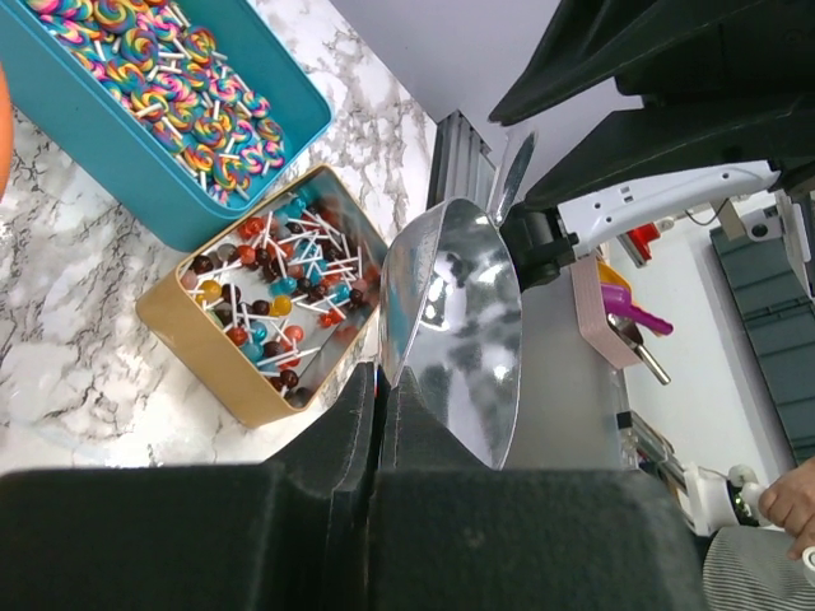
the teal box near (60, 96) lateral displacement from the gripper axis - Left by 7.4 in.
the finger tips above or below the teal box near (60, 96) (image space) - Below.
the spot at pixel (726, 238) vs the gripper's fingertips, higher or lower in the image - Higher.
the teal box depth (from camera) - 10.7 in.
